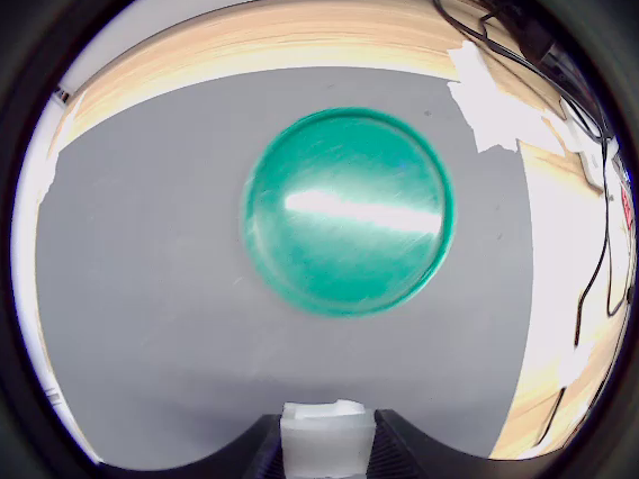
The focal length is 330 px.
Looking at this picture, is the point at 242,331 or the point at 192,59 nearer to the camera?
the point at 242,331

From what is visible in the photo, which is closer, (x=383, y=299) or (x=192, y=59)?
(x=383, y=299)

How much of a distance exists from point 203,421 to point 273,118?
0.15 metres

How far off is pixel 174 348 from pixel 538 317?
0.18 metres

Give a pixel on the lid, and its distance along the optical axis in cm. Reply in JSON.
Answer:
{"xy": [345, 225], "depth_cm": 12.8}

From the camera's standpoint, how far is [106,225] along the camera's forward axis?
136 millimetres

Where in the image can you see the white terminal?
(325, 439)

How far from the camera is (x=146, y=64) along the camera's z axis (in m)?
0.15

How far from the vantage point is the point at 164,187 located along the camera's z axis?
136 millimetres

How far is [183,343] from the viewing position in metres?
0.13

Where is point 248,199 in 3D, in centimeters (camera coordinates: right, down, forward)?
(-2.9, -1.6, 12.8)

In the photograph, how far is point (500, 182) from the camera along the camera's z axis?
130mm

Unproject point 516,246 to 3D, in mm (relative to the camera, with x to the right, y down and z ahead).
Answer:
(96, 3, 125)

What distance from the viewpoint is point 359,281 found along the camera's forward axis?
125 millimetres

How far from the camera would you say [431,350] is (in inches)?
4.79

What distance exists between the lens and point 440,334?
123mm

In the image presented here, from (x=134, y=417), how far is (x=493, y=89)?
11.89 inches

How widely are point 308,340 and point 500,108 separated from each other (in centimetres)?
16.2
